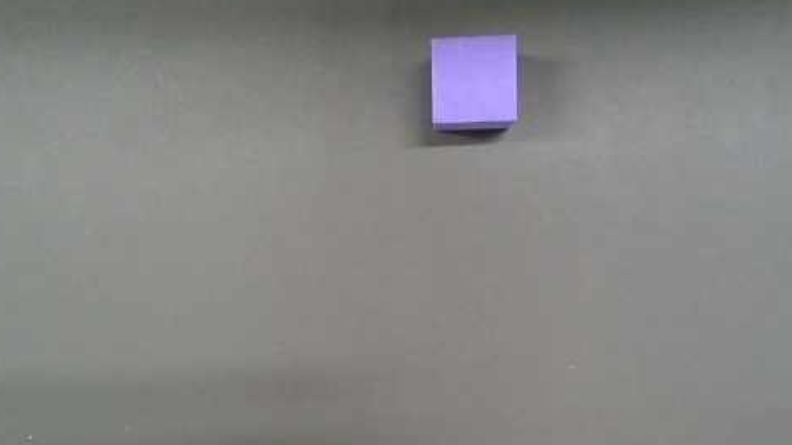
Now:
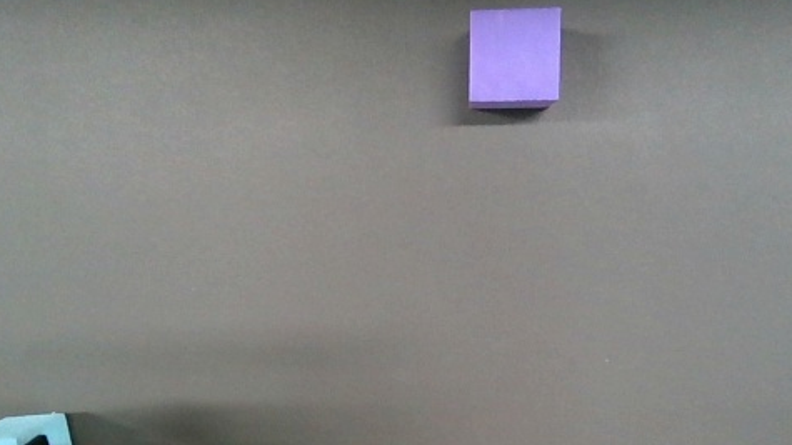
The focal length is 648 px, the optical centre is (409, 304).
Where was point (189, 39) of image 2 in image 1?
[163, 68]
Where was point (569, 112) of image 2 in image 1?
[528, 132]
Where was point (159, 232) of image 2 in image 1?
[135, 254]
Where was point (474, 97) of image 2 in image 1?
[438, 119]
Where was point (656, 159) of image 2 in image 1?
[611, 175]
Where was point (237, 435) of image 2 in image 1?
out of view
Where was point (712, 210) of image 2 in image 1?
[666, 222]
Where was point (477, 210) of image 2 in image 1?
[444, 227]
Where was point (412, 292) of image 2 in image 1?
[384, 307]
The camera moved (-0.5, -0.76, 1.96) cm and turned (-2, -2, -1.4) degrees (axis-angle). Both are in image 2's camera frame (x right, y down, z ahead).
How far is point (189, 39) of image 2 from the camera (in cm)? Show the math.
Same point in image 1: (163, 68)
Lens distortion: small
Without the rotation = (163, 68) rotated by (2, 2, 1.4) degrees = (192, 39)
Shift in x = 192 − 189 = 3 px, too small to triangulate
Depth by eye ≈ 51.9 cm
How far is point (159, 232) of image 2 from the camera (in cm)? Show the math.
Same point in image 1: (135, 254)
Lens distortion: small
Without the rotation = (135, 254) rotated by (2, 2, 1.4) degrees = (162, 226)
Shift in y = 226 − 232 = -6 px, too small to triangulate
Depth by eye ≈ 55.3 cm
